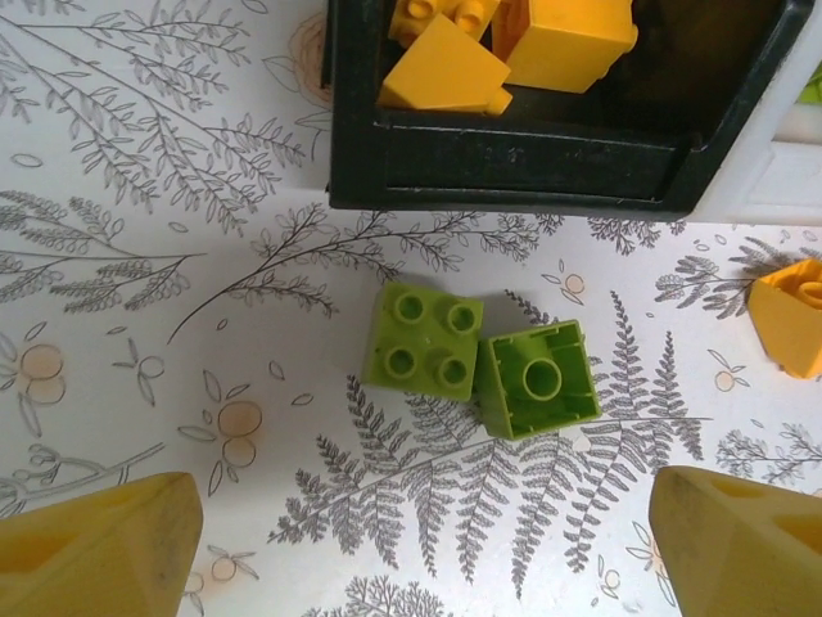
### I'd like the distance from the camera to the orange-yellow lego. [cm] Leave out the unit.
19

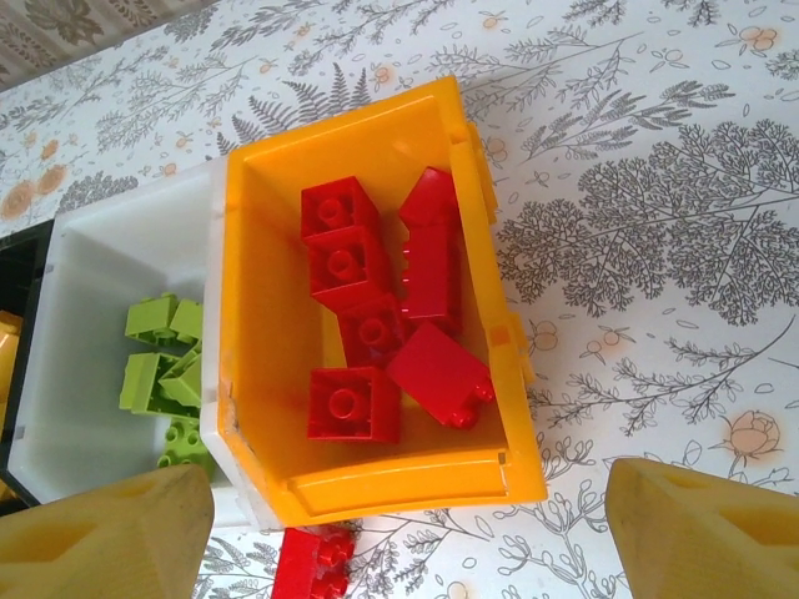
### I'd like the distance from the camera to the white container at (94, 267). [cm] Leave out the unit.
28

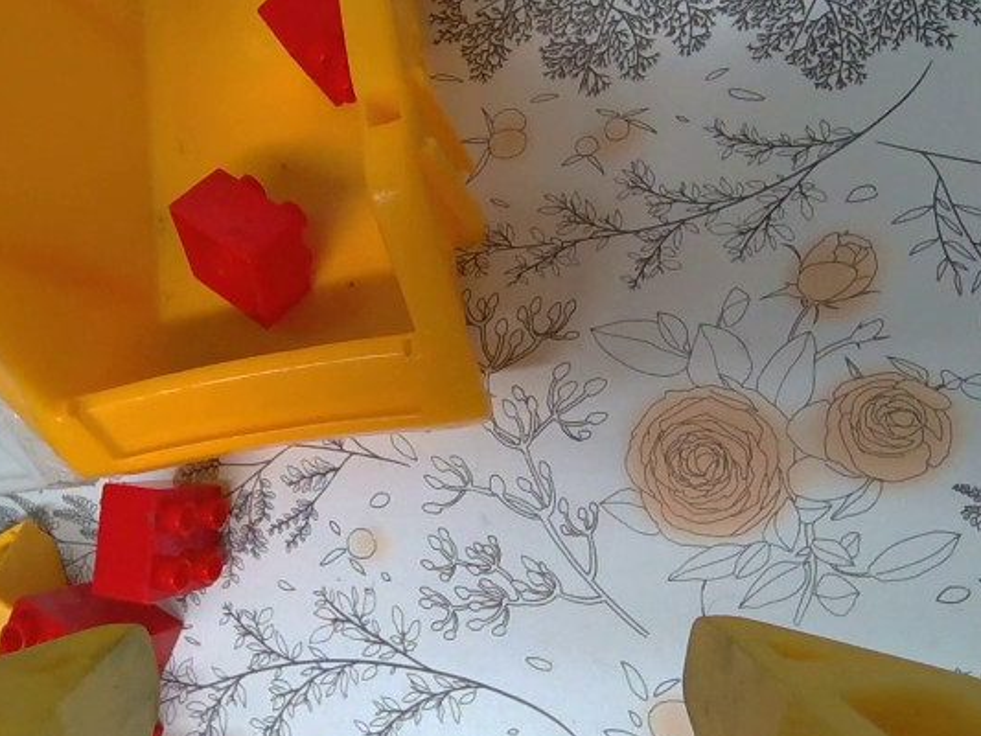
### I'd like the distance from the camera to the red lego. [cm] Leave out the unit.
20

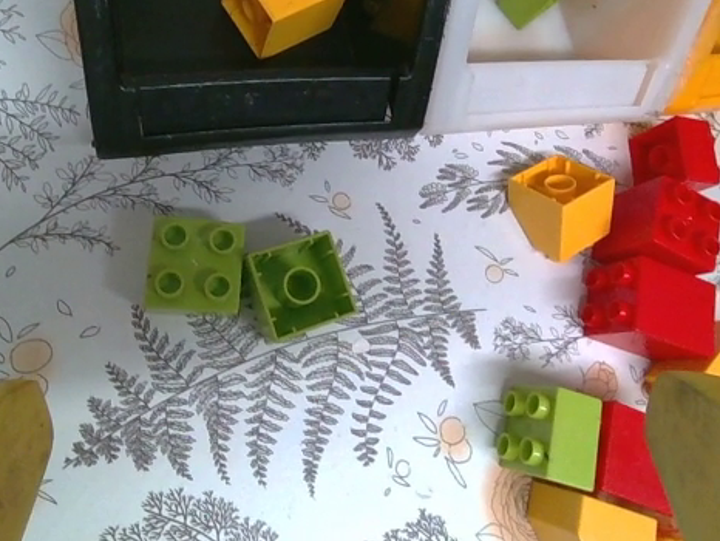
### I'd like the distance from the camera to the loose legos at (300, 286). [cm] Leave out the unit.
22

